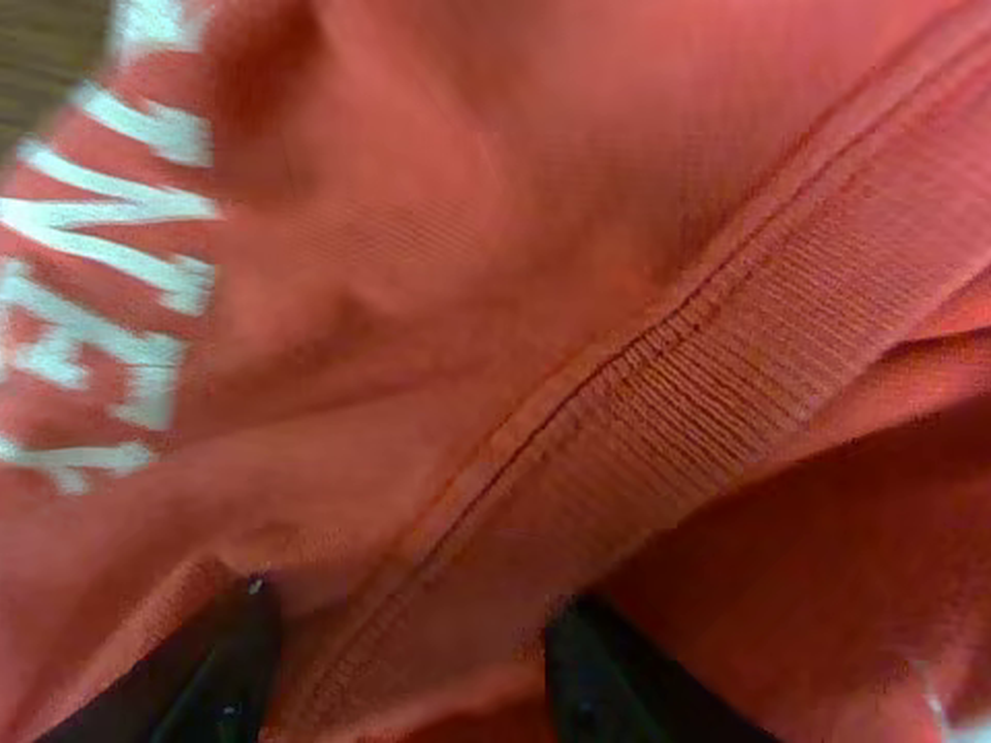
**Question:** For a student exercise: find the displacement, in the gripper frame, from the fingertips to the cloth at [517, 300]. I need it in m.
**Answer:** Getting the fingertips onto the cloth requires moving 0.016 meters right, 0.039 meters up and 0.023 meters forward.

